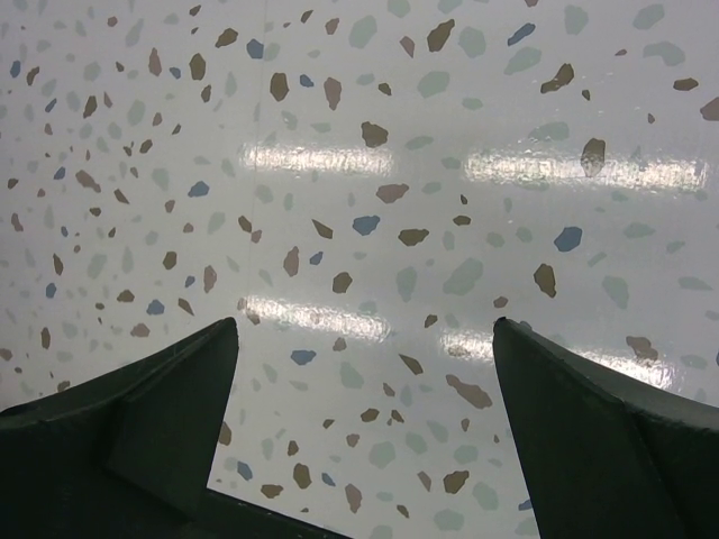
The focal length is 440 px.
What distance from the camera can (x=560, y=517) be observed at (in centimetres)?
9.8

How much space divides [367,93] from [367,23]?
0.043m

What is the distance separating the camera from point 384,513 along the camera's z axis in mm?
299

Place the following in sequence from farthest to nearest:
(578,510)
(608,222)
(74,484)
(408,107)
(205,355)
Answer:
(408,107) > (608,222) > (205,355) > (578,510) > (74,484)

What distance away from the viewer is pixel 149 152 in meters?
0.341

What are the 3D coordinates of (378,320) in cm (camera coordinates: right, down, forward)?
(0.6, 2.9, 28.9)

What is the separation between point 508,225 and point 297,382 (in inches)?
7.01

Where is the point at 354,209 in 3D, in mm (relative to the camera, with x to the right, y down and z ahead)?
(-9, -44, 288)

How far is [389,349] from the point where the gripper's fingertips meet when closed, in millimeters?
143

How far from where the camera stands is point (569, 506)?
3.68 inches

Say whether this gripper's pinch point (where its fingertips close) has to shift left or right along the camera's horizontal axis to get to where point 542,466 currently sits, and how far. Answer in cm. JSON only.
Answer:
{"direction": "right", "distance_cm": 4.4}

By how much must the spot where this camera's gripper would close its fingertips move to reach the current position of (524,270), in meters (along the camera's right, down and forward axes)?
(0.092, -0.022, 0.107)

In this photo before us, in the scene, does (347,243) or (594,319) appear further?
(347,243)

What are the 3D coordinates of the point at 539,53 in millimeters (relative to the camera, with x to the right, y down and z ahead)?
(95, -124, 243)

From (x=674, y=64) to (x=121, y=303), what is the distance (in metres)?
0.409

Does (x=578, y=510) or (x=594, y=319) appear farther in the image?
(x=594, y=319)

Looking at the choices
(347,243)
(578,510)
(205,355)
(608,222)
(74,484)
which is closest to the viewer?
(74,484)

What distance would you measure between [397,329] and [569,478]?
0.636 feet

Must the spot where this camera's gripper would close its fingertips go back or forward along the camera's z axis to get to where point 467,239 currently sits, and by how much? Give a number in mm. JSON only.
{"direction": "forward", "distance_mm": 116}

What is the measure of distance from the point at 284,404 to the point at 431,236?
0.161 meters

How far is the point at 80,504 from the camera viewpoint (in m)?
0.069

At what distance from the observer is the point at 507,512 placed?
27.1 cm

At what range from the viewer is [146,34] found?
0.332 m

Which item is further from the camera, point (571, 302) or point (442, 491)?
point (442, 491)

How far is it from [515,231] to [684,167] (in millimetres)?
89

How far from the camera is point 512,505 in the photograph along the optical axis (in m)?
0.269

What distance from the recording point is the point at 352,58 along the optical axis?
280 millimetres
